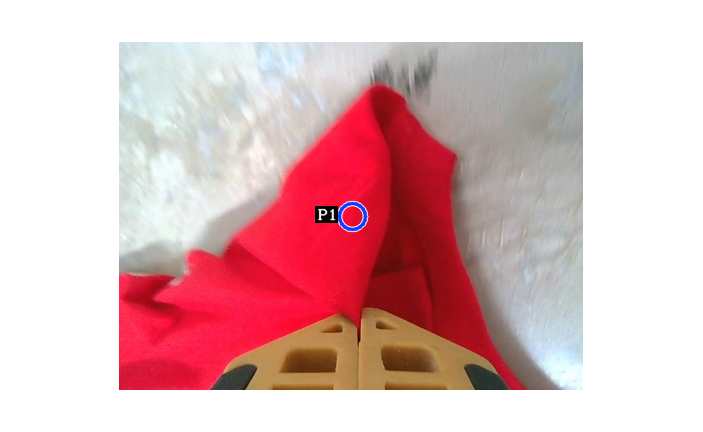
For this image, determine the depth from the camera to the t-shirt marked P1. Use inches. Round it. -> 5 inches
